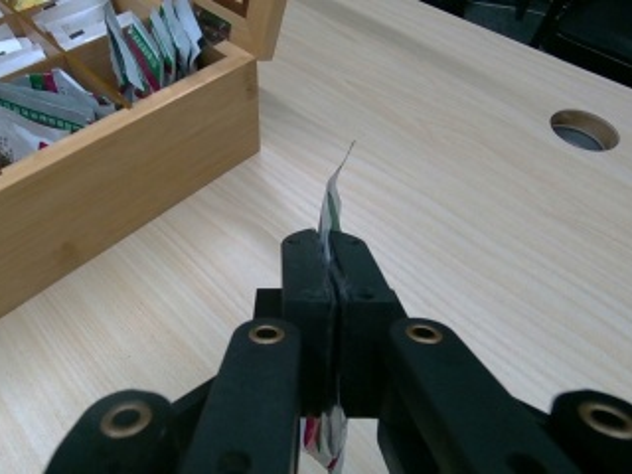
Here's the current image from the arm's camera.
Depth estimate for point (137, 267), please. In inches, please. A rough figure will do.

~10 in

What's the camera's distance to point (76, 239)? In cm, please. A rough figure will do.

~23 cm

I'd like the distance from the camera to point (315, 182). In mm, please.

~296 mm

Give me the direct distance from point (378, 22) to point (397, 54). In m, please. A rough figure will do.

~0.06 m

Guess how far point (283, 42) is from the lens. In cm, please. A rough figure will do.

~40 cm

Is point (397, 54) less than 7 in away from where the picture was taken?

no

